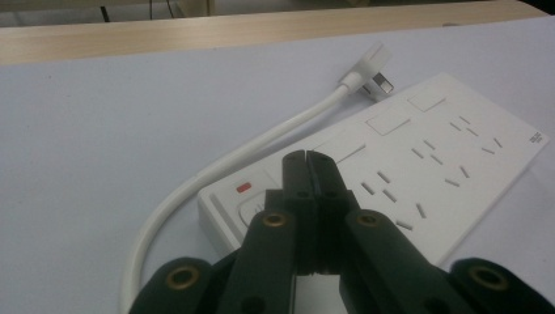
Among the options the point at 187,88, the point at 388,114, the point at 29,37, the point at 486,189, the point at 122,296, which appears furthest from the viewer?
the point at 29,37

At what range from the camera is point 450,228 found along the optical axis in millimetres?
133

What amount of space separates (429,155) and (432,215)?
4.1 centimetres

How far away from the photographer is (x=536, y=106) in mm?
256

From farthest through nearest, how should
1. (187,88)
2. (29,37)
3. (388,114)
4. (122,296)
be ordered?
(29,37) → (187,88) → (388,114) → (122,296)

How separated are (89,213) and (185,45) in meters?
0.197

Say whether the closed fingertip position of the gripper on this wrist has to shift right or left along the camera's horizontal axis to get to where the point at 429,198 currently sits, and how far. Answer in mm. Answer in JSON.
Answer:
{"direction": "right", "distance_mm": 67}

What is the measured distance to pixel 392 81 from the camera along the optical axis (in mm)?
250

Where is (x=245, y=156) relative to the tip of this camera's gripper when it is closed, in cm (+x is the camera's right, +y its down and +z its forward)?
(-2.8, -0.8, 5.3)

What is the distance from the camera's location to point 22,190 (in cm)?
14.4

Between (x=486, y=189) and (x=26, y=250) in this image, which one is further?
(x=486, y=189)

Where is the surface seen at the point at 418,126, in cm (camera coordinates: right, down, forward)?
(8.8, -1.9, 17.7)

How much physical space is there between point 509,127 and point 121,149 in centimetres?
25.1

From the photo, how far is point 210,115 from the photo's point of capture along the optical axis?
0.194 m

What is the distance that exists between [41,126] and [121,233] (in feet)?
0.308

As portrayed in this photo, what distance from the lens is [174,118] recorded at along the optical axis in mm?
189

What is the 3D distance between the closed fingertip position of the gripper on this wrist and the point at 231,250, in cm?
4.2

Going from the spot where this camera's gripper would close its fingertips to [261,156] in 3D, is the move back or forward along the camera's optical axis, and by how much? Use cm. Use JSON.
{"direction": "forward", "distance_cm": 6.3}

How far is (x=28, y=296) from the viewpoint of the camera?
116 millimetres

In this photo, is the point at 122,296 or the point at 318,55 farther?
the point at 318,55

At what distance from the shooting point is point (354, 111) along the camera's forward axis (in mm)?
217

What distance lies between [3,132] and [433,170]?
246 mm

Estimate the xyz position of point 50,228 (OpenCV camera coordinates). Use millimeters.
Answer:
(-108, 34, 134)

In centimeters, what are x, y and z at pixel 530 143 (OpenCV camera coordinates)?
(16.3, -0.9, 18.2)

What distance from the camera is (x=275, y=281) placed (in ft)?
0.171

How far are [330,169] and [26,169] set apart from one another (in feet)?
0.537

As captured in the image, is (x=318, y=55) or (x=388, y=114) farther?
(x=318, y=55)
